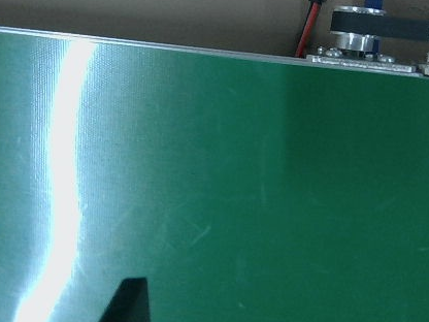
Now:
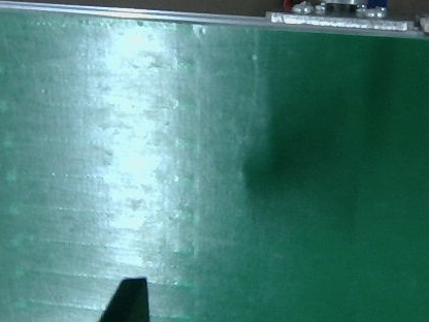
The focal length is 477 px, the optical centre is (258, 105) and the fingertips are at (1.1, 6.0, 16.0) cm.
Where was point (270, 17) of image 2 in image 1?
[311, 58]
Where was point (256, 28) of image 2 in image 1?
[291, 65]
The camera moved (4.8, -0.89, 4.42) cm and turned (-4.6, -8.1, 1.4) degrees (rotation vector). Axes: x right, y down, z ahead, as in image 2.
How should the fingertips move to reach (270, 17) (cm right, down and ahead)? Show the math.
Same point in image 1: (311, 58)
Lens distortion: small
Corrected for the turn = (311, 58) rotated by (4.6, 8.1, -1.4) degrees = (380, 15)
Disparity in x = 380 - 270 = 110 px
Pixels from centre = 380 - 258 = 122 px
Depth = (focal length × move right - pixels from centre × move ahead) / disparity = (477 × 4.8 - 122 × 4.42) / 110 = (2289.6 - 539.24) / 110 = 1750.36 / 110 = 15.9 cm
Right of the camera = (x - centre x) × depth / focal length = (270 - 258) × 15.9 / 477 = 0.4 cm
Down from the camera = (y - centre y) × depth / focal length = (17 - 105) × 15.9 / 477 = -2.9 cm
Offset = (right, down, depth) - fingertips = (0.4, -2.9, 15.9) - (1.1, 6.0, 16.0) = (-0.7, -8.9, -0.1) cm
Would the fingertips close on that exact spot? no
